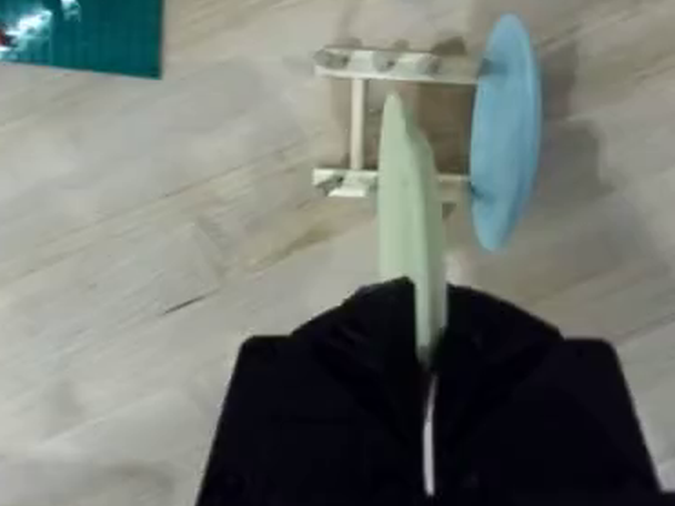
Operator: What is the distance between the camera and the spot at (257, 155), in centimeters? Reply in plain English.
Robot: In this image, the depth of the spot at (257, 155) is roughly 41.0 centimeters.
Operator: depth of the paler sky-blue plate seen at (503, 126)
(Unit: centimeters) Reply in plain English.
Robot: In camera coordinates, the paler sky-blue plate seen at (503, 126) has a depth of 31.3 centimeters.
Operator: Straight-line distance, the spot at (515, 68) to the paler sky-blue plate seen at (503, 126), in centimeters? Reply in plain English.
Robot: The direct distance between the spot at (515, 68) and the paler sky-blue plate seen at (503, 126) works out to 3.3 centimeters.
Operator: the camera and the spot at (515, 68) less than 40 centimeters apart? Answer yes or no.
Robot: Yes.
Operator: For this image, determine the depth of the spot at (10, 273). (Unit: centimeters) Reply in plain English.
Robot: From the lens, the spot at (10, 273) is about 44.9 centimeters away.
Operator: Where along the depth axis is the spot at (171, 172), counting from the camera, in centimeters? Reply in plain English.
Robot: The spot at (171, 172) appears at a camera distance of 42.0 centimeters.
